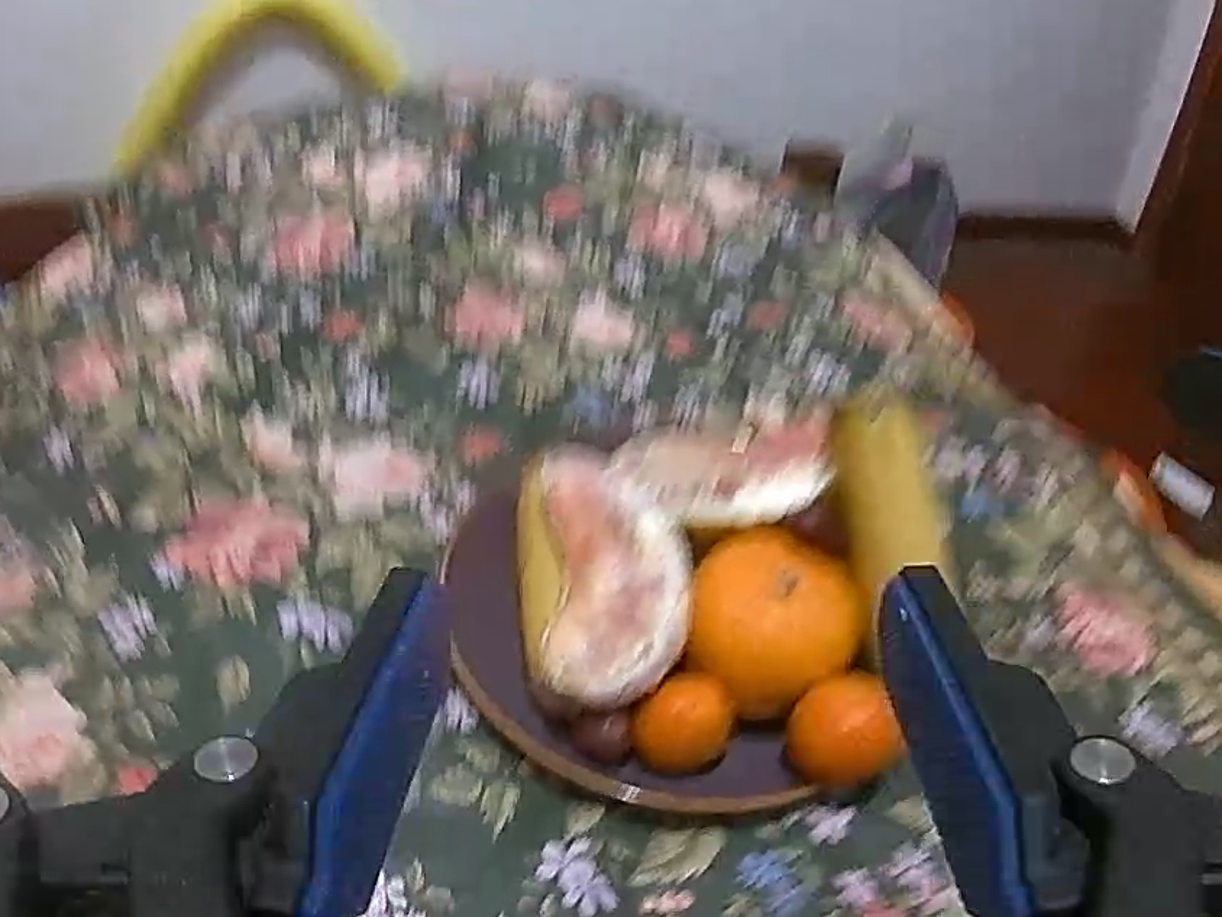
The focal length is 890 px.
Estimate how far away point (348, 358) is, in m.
0.456
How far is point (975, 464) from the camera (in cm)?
46.1
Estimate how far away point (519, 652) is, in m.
0.311
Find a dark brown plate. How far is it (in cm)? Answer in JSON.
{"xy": [750, 781], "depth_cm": 27.6}
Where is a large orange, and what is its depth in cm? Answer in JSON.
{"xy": [775, 604], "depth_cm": 29.0}
